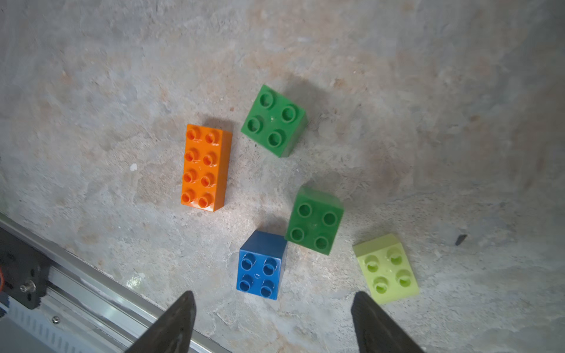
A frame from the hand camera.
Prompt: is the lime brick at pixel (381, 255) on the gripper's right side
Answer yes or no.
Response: Yes

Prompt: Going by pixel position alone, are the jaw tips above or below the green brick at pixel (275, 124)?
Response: Below

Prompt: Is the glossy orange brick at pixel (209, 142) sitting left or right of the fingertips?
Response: left

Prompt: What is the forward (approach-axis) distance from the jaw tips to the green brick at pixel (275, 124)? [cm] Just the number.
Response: 6.7

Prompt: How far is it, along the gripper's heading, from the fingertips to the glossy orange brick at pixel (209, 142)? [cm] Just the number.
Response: 8.9

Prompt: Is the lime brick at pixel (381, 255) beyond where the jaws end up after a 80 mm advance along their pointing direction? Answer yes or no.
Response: No

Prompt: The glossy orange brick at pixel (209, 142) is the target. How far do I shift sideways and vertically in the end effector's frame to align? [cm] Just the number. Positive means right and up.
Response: -5.3, 4.6

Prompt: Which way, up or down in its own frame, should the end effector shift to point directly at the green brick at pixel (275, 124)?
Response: up

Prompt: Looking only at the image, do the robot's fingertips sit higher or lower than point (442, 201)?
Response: Lower

